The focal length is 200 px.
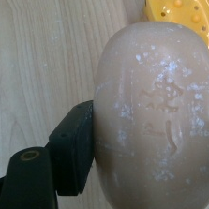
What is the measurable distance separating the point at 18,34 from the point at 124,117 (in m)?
0.176

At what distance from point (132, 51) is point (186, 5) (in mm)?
134

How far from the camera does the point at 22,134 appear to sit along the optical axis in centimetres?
19.5

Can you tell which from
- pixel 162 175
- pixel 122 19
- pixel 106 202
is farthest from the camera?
pixel 122 19

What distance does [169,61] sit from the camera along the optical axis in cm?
7.3

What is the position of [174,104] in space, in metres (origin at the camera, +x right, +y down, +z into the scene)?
(0.025, 0.000, 0.069)

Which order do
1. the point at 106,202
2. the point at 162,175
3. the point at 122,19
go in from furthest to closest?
the point at 122,19 > the point at 106,202 > the point at 162,175

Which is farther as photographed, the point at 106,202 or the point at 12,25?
the point at 12,25

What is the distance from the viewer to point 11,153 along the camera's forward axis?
0.193m

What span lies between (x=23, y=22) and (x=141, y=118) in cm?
18.5

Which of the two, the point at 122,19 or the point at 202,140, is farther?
the point at 122,19

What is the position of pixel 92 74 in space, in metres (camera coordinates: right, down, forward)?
(-0.011, -0.028, 0.197)

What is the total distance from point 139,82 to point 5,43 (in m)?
0.177

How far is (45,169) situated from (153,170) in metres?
0.034

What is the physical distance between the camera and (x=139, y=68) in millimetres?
74

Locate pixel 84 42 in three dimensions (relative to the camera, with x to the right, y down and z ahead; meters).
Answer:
(-0.018, -0.059, 0.202)

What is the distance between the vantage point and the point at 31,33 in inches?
8.17

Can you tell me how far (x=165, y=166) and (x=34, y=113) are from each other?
6.04 inches

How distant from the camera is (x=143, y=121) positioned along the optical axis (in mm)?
70

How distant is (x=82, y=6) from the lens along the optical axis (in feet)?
0.680

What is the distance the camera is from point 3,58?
0.206m

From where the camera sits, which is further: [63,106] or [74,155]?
[63,106]

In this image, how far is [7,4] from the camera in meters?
0.214
